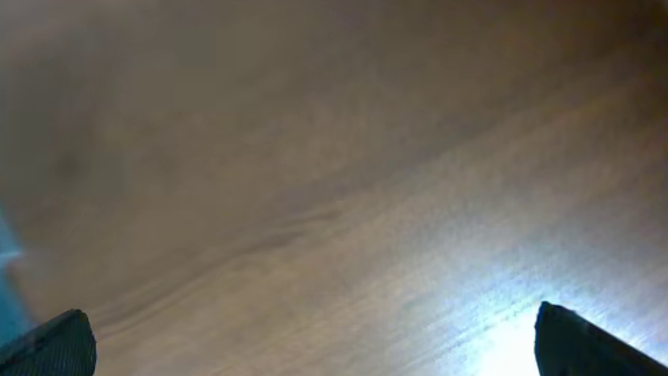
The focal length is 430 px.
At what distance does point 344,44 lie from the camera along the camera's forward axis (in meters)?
0.405

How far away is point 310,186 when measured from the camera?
0.390 m

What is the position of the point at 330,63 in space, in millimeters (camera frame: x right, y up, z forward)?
(-4, 117, 403)

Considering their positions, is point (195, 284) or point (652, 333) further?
point (652, 333)

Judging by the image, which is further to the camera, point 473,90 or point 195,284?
point 473,90

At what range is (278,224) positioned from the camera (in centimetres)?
38.5

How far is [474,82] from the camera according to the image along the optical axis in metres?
0.411

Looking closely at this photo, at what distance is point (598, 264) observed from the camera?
403 mm

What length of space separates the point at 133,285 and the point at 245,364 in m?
0.122

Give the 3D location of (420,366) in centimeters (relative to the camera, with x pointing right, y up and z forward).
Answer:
(7.5, -15.5, 38.3)

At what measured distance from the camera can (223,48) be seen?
39.7 cm

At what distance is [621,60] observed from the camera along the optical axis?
0.423m

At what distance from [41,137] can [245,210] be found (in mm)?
206

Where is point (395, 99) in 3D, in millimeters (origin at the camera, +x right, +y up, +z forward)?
(57, 83, 404)

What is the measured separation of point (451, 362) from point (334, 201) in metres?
0.173

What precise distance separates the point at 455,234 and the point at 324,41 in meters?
0.215

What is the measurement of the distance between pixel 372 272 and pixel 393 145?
0.382 ft

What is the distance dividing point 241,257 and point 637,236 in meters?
0.356

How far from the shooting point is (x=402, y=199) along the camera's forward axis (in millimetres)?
395

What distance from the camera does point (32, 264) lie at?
36.5cm
